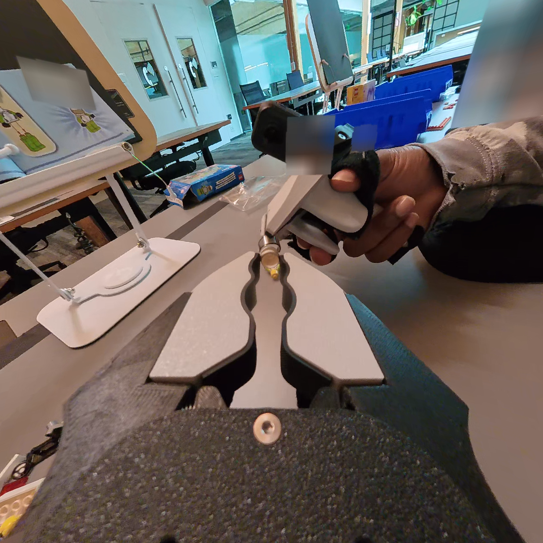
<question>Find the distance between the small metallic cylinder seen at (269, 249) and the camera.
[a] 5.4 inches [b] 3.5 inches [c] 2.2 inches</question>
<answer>a</answer>
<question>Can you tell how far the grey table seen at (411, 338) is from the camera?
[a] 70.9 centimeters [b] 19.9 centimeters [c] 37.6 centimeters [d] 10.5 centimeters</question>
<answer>b</answer>
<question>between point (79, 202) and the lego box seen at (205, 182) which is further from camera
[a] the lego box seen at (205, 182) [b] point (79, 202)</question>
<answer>b</answer>
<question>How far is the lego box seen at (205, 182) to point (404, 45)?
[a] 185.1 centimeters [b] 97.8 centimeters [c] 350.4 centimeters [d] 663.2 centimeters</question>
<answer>d</answer>
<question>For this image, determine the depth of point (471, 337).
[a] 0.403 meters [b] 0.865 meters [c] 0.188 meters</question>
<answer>c</answer>
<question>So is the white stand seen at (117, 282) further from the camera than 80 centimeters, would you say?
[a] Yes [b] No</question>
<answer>b</answer>
